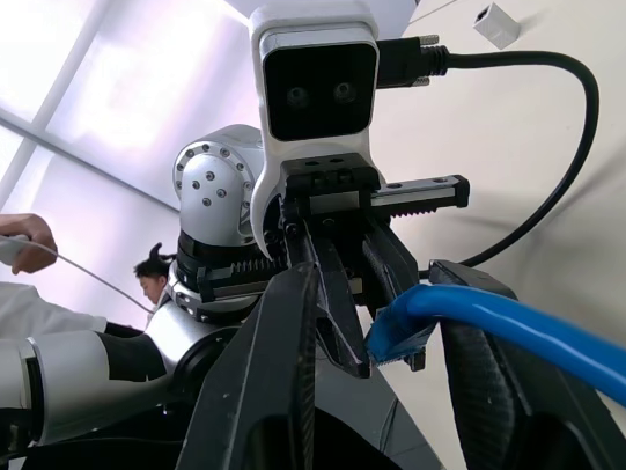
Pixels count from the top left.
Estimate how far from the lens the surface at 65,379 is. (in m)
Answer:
0.264 m
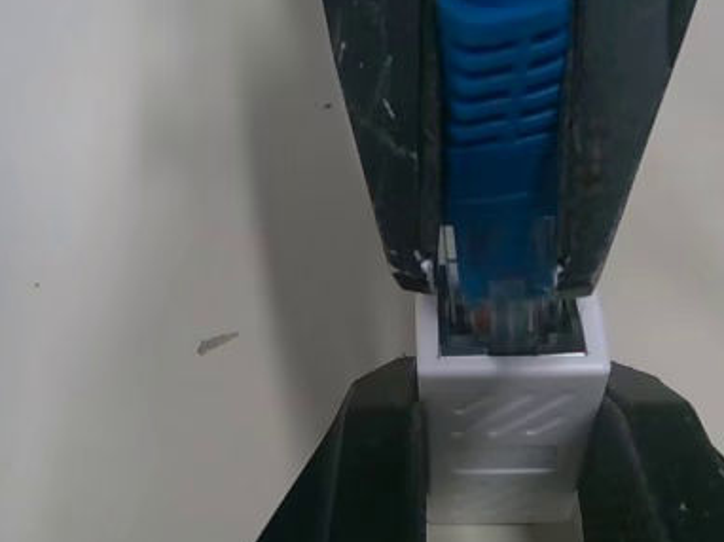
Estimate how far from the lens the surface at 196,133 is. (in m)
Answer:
0.175 m
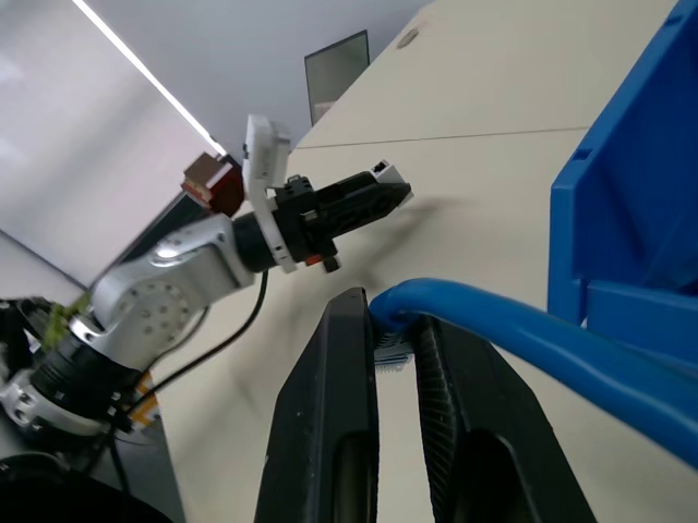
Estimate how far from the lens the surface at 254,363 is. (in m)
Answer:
0.379 m
